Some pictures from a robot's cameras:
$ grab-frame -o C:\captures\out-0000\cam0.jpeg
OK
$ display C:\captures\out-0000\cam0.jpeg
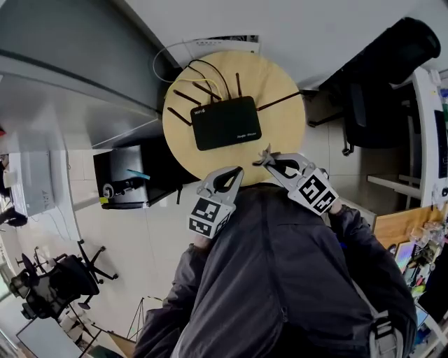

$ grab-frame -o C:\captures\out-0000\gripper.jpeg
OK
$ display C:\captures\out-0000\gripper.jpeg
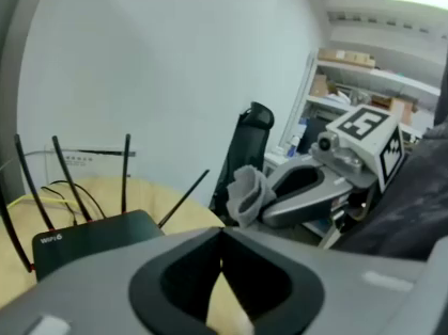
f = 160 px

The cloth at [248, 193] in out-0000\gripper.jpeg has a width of 2.0 in.
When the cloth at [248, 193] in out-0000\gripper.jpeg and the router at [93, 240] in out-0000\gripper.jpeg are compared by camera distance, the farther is the router.
